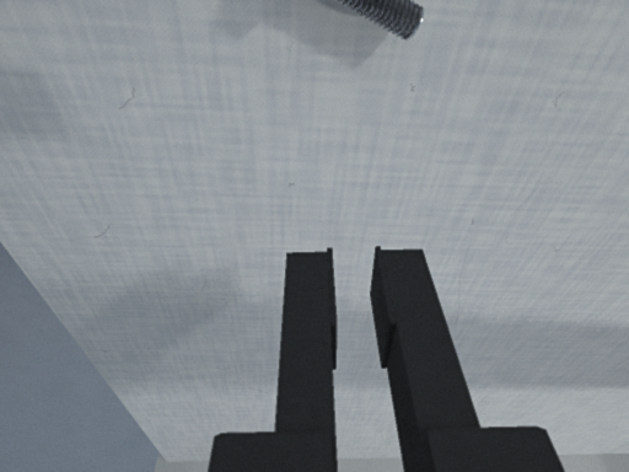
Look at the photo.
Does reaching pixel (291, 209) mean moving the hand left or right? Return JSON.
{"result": "left"}

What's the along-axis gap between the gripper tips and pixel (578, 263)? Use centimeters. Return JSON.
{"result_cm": 6.1}

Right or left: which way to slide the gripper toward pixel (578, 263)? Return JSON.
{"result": "right"}

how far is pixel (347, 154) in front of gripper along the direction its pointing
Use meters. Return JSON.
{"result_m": 0.056}

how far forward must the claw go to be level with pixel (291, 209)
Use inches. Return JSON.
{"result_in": 2.2}

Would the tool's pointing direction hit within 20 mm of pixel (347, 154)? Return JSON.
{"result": true}

